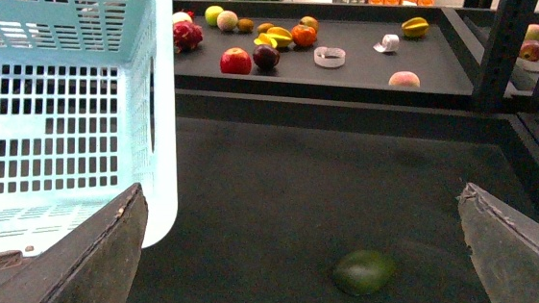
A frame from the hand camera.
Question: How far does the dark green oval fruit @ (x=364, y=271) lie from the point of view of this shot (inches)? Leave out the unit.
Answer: 20.9

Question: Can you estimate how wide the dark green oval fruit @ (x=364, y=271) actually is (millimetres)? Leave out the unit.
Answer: 75

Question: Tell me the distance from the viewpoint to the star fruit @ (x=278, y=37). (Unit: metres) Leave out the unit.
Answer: 1.311

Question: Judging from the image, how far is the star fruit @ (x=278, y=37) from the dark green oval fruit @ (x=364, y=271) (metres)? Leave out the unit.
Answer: 0.913

